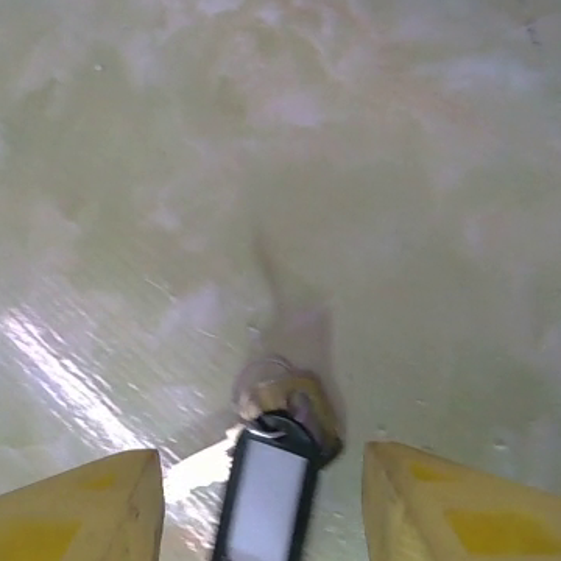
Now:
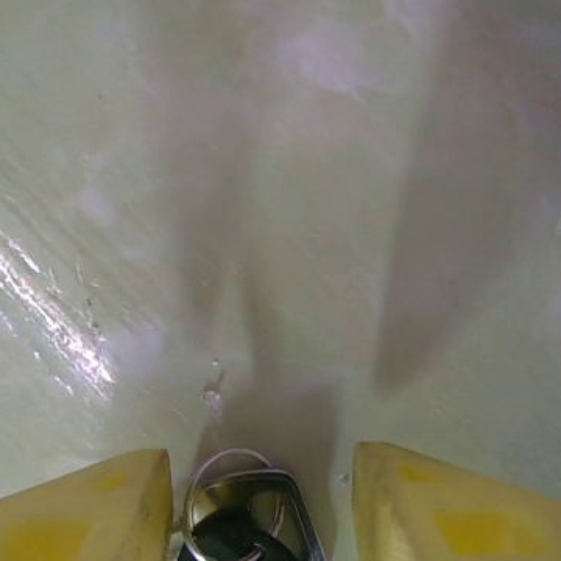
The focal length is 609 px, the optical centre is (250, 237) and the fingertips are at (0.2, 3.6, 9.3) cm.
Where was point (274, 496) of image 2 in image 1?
[298, 391]
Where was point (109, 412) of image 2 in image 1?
[186, 352]
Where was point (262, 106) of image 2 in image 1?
[261, 143]
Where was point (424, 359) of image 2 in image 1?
[388, 285]
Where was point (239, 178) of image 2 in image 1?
[252, 188]
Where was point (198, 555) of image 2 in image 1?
[249, 435]
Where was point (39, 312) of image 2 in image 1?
[135, 293]
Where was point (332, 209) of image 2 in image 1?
[313, 198]
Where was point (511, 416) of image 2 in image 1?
[454, 316]
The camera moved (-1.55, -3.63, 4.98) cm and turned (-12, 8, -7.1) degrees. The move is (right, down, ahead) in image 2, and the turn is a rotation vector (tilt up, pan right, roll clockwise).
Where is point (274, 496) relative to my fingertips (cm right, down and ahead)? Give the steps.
Match in image 1: (298, 391)
Lens distortion: small
With the camera's turn undone = (298, 391) rotated by (12, -8, 7.1) degrees = (202, 260)
Shift in y = 260 - 496 = -236 px
Pixels from centre = 260 - 237 = 23 px
Depth = (focal length · move down - pixels from centre · move ahead) / shift = (609 · (-3.63) - 23 · 4.98) / (-236) = (-2210.67 - 114.54) / (-236) = -2325.21 / (-236) = 9.9 cm
Right of the camera = (x - centre x) · depth / focal length = (274 - 250) · 9.9 / 609 = 0.4 cm
Down from the camera = (y - centre y) · depth / focal length = (496 - 237) · 9.9 / 609 = 4.2 cm
Offset = (right, down, depth) - fingertips = (0.4, 4.2, 9.9) - (0.2, 3.6, 9.3) = (0.2, 0.6, 0.6) cm
Would the fingertips close on that exact spot? yes
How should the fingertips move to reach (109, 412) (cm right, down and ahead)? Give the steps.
Match in image 1: (186, 352)
Lens distortion: small
With the camera's turn undone = (186, 352) rotated by (12, -8, 7.1) degrees = (94, 210)
Shift in y = 210 - 412 = -202 px
Pixels from centre = 210 - 237 = -27 px
Depth = (focal length · move down - pixels from centre · move ahead) / shift = (609 · (-3.63) - (-27) · 4.98) / (-202) = (-2210.67 - (-134.46)) / (-202) = -2076.21 / (-202) = 10.3 cm
Right of the camera = (x - centre x) · depth / focal length = (109 - 250) · 10.3 / 609 = -2.4 cm
Down from the camera = (y - centre y) · depth / focal length = (412 - 237) · 10.3 / 609 = 3.0 cm
Offset = (right, down, depth) - fingertips = (-2.4, 3.0, 10.3) - (0.2, 3.6, 9.3) = (-2.6, -0.6, 1.0) cm
Would the fingertips close on that exact spot? maybe
